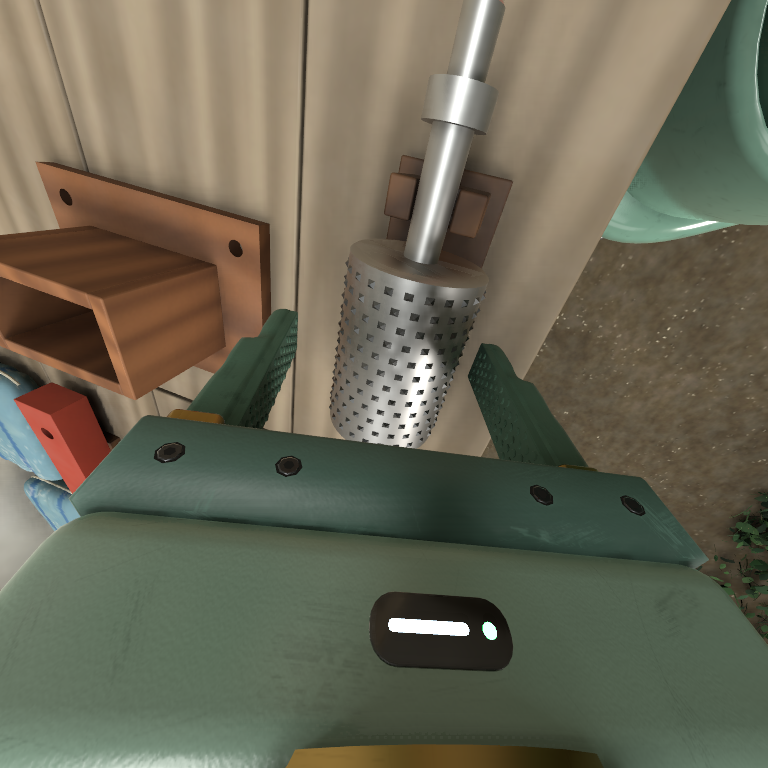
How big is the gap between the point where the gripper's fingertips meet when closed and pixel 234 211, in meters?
0.124

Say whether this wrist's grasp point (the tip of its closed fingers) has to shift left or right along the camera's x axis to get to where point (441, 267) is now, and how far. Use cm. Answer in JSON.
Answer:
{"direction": "right", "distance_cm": 2.0}

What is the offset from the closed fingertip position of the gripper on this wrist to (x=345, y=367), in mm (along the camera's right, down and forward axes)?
(-19, 11, -14)

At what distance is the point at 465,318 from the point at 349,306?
45mm

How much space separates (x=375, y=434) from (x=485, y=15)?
140 millimetres

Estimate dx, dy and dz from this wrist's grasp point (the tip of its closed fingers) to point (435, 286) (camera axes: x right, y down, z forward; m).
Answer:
(0.015, -0.014, -0.045)

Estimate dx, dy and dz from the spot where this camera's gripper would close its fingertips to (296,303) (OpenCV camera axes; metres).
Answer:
(-0.059, -0.034, 0.054)

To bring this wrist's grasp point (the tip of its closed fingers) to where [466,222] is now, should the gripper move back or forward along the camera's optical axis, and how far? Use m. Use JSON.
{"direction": "back", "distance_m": 0.037}

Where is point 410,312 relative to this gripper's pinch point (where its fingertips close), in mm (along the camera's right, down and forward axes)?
(7, -7, -40)

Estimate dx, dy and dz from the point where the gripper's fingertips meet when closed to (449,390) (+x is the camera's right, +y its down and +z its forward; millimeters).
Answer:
(39, 22, 50)

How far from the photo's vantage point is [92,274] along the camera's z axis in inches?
6.06

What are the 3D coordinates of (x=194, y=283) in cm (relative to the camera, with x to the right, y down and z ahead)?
(-10.8, -5.8, 18.2)

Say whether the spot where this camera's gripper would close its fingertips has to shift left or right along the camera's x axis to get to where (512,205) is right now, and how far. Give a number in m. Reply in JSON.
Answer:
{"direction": "right", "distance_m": 0.055}

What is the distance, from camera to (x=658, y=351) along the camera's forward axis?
83.6 centimetres

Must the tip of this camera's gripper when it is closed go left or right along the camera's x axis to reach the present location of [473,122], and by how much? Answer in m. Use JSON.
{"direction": "right", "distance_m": 0.025}

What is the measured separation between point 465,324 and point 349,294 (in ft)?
0.153

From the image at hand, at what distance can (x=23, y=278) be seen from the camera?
146 mm

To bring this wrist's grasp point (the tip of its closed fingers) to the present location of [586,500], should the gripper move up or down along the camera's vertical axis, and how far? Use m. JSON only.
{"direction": "down", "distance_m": 0.042}

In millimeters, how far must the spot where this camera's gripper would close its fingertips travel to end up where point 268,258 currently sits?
99

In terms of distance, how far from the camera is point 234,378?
0.311 ft
